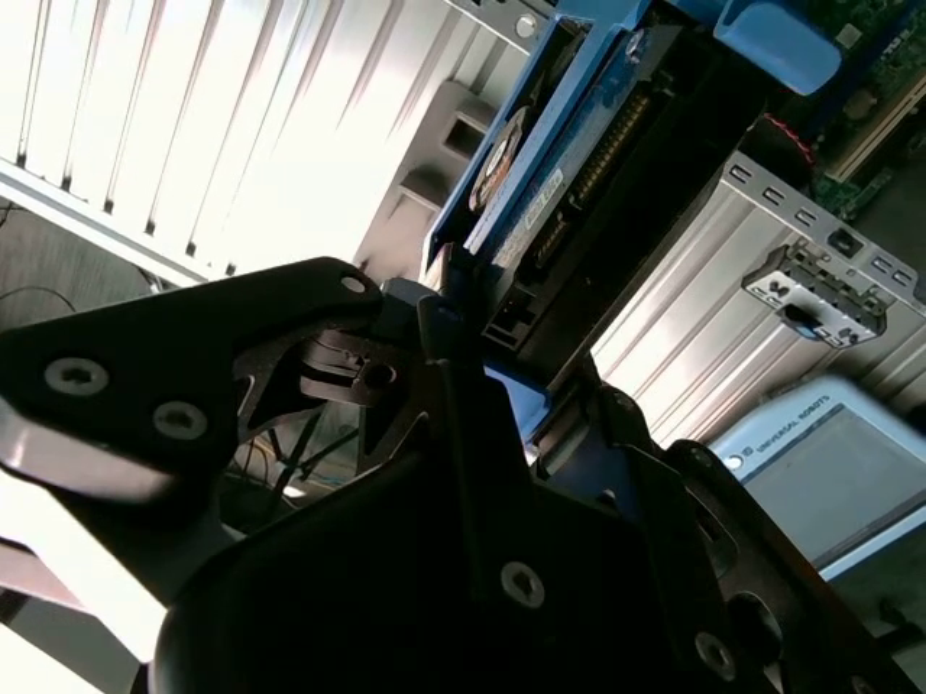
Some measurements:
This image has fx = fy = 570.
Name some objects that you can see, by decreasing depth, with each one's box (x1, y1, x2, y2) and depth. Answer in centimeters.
grey plastic part: [354, 81, 495, 282], 41.6 cm
green circuit board: [806, 0, 926, 220], 38.3 cm
grey plastic part: [742, 246, 885, 348], 36.5 cm
metal bracket: [722, 152, 926, 317], 30.7 cm

